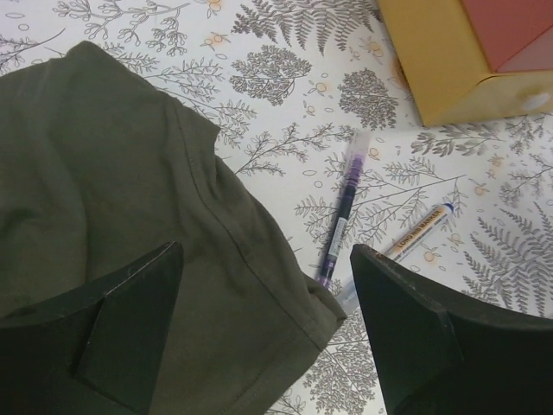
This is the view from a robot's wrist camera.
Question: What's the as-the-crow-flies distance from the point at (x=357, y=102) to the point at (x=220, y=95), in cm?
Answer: 12.0 centimetres

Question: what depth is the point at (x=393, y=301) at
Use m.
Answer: 0.101 metres

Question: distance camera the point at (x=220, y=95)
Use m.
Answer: 0.266 metres

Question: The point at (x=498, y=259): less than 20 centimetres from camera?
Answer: No

